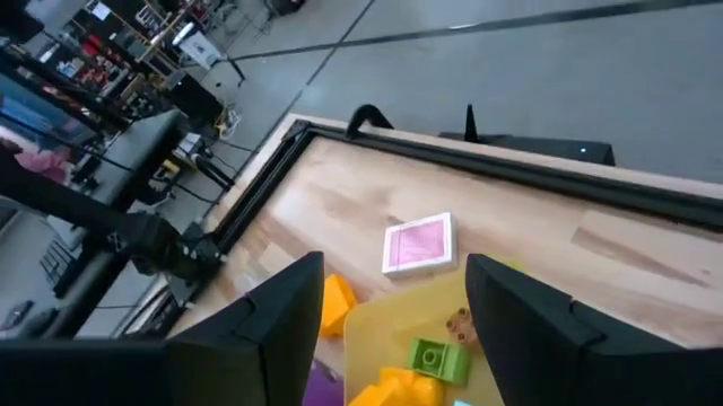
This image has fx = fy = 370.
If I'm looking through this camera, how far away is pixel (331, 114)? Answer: Estimated at 2650 mm.
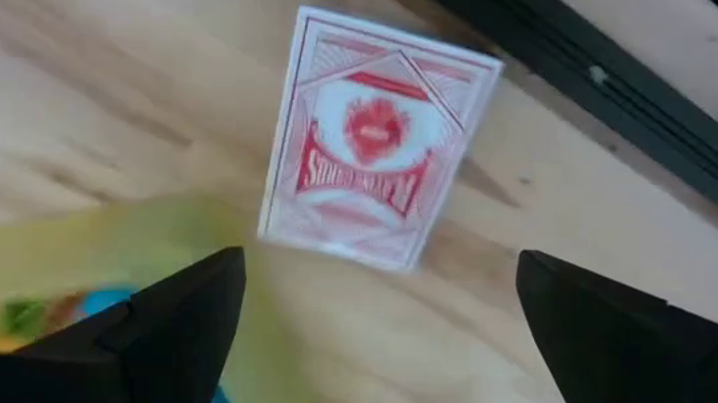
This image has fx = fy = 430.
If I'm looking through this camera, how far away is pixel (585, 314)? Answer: Estimated at 84 mm.
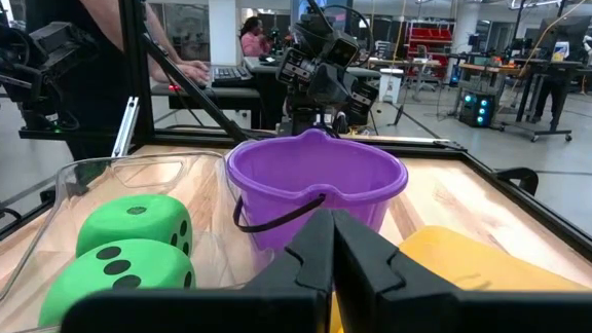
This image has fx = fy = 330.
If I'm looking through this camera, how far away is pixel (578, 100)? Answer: Estimated at 5474 mm.
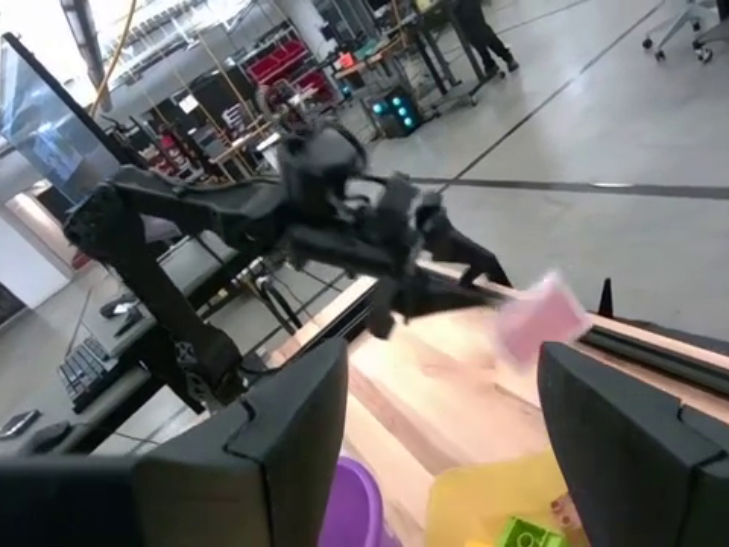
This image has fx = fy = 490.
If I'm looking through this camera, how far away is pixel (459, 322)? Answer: Estimated at 731 mm.
